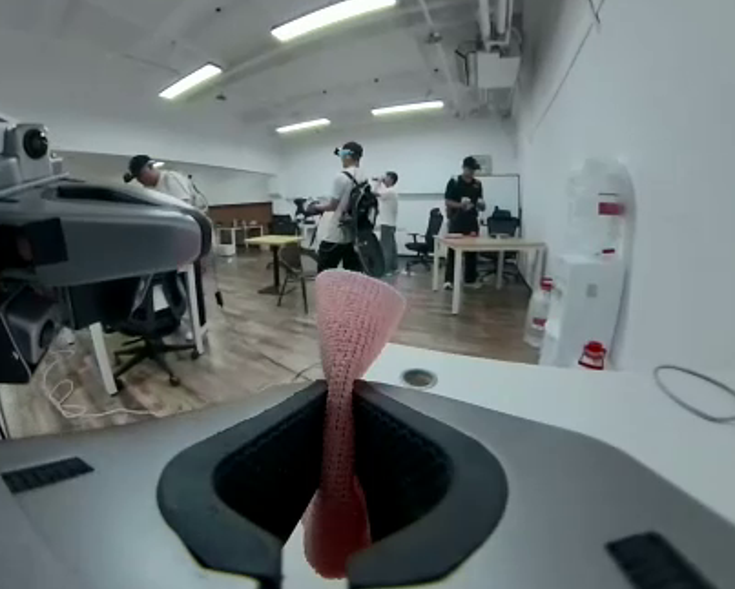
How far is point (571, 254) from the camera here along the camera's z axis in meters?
1.241

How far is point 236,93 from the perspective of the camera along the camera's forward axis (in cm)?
378.2

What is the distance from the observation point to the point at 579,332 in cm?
118.9

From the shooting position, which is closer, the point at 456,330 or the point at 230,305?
the point at 456,330

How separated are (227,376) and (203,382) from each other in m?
0.160

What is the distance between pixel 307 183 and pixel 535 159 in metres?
4.399

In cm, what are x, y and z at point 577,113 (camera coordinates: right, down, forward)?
(154.4, -121.5, 147.0)

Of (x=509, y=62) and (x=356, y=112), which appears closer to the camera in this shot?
(x=509, y=62)

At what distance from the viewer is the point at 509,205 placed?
164.49 inches

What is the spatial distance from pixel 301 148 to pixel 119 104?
142.15 inches

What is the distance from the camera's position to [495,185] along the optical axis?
13.796 ft

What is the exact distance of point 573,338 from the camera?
120.4cm

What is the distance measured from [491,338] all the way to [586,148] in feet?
5.367

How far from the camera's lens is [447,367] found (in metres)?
0.530

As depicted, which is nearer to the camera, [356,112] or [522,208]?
[522,208]

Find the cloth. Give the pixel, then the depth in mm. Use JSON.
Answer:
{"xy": [349, 380], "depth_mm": 108}

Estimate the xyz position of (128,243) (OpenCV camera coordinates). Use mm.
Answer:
(-90, -16, 83)

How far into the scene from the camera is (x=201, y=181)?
16.191ft
